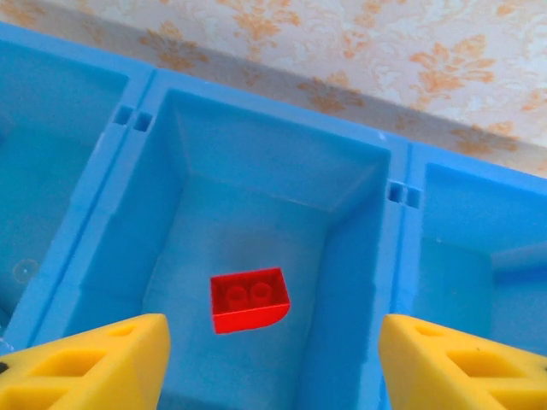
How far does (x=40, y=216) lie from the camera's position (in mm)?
261

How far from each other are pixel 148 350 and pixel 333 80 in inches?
10.01

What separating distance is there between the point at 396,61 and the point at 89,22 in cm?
25.2

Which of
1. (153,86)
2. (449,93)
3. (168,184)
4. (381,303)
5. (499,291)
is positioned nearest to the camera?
(381,303)

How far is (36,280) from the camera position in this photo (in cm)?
14.6

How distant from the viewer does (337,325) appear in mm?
201

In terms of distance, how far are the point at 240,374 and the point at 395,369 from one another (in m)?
0.188

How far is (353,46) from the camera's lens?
9.52 inches

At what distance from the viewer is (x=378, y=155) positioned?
0.647 feet

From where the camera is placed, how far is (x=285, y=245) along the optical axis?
0.278 metres

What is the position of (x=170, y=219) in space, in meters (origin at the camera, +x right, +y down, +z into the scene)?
(-0.078, 0.010, 0.264)

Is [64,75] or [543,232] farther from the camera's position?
[543,232]

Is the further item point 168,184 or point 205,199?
point 205,199

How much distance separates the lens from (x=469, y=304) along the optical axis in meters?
0.282

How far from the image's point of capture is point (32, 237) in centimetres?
25.5

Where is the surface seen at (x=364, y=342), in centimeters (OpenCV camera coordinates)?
(4.5, 6.5, 15.9)

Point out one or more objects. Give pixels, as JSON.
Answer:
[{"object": "red brick", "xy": [247, 299]}]

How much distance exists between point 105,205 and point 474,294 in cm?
29.3
